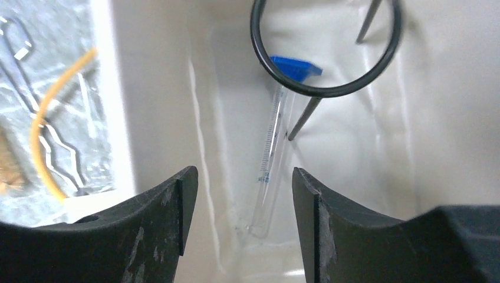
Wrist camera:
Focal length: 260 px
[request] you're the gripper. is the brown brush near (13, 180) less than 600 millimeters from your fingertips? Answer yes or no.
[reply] yes
